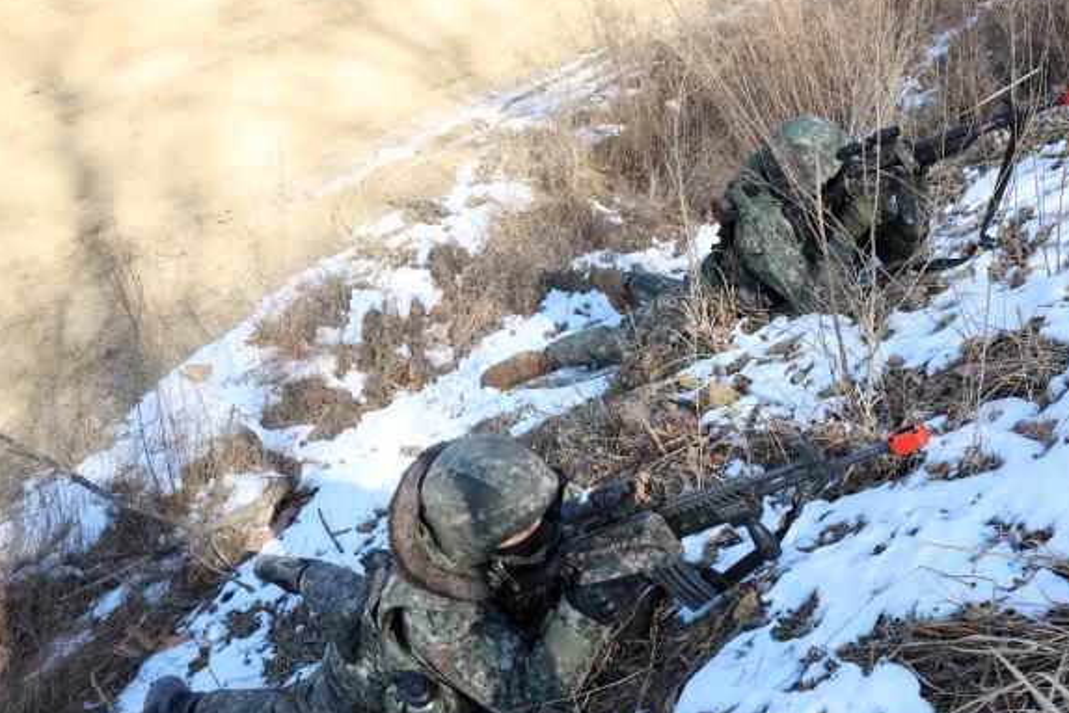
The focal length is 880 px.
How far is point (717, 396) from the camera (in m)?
3.48
